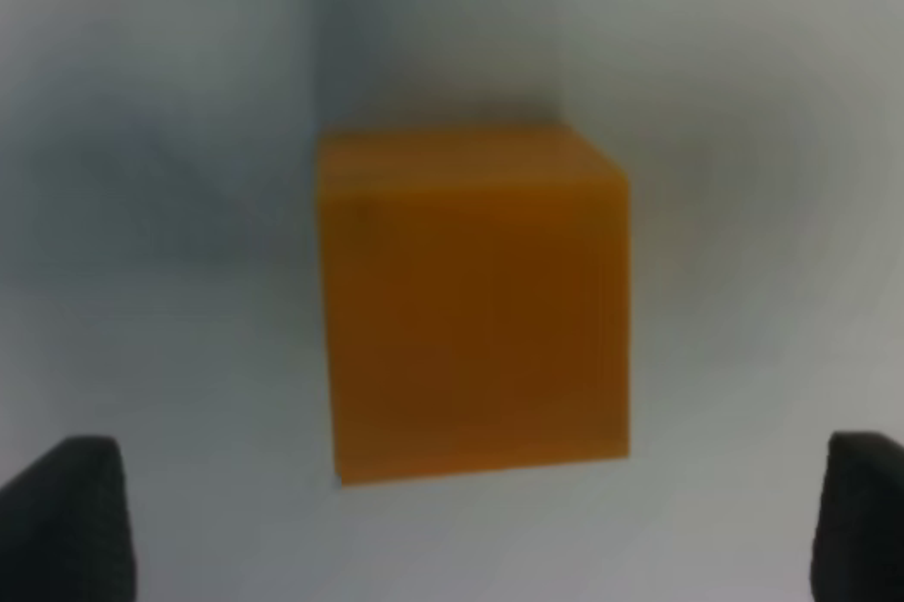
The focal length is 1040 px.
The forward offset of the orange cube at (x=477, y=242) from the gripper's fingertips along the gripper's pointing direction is 2.3 centimetres.
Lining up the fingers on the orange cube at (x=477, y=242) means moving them 0.1 centimetres left and 1.9 centimetres up.
